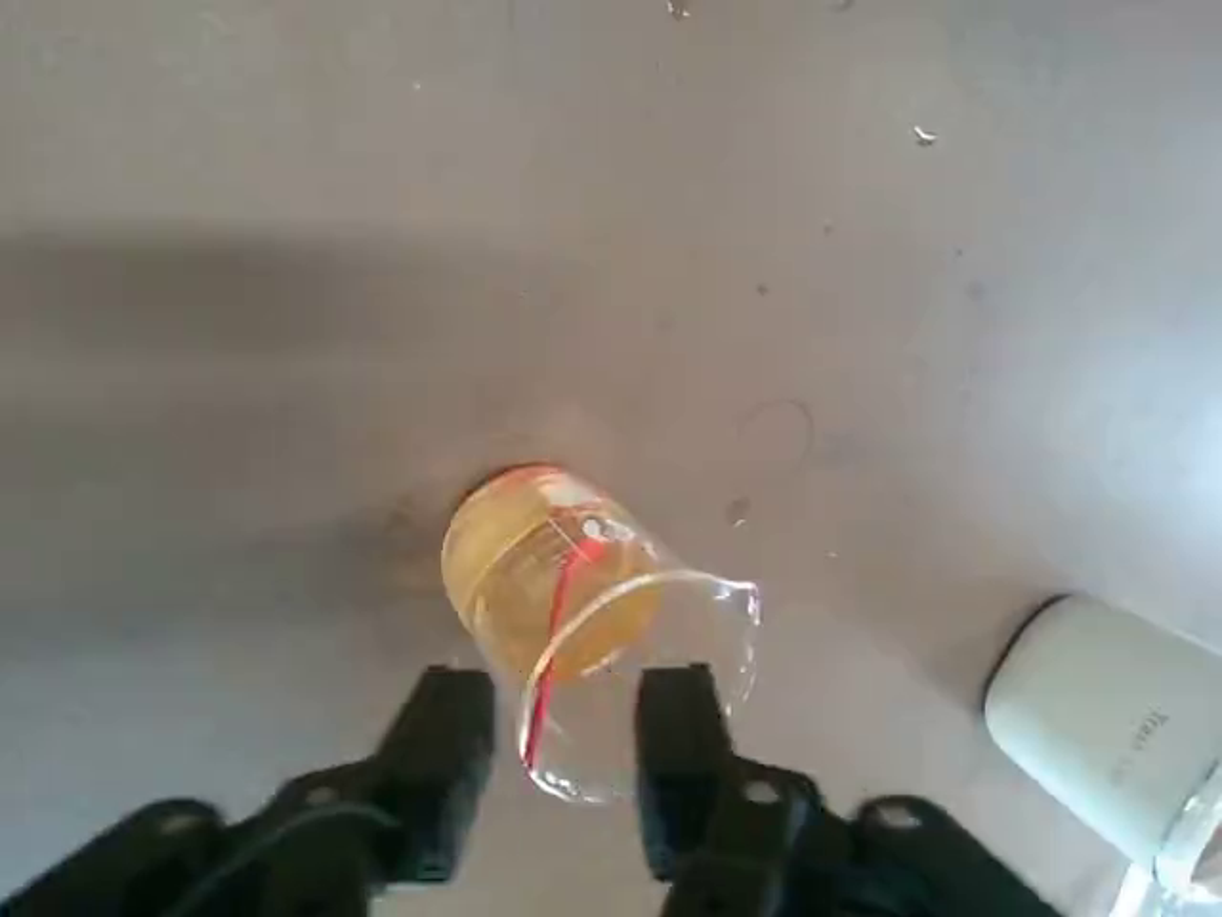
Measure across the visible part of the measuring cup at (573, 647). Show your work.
Actual size: about 7.2 cm
Edge pixels: (517, 740), (645, 531)
Size in the image = sqrt((645 - 517)^2 + (740 - 531)^2) = 245 px
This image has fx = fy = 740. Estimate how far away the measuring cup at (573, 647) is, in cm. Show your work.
Depth = focal length * actual size / size in the image = 740 * 7.2 / 245 = 21.7 cm
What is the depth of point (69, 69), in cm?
17.9
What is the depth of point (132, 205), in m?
0.19
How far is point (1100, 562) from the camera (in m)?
0.49
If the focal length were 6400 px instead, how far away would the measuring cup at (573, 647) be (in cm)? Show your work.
Depth = focal length * actual size / size in the image = 6400 * 7.2 / 245 = 188.1 cm
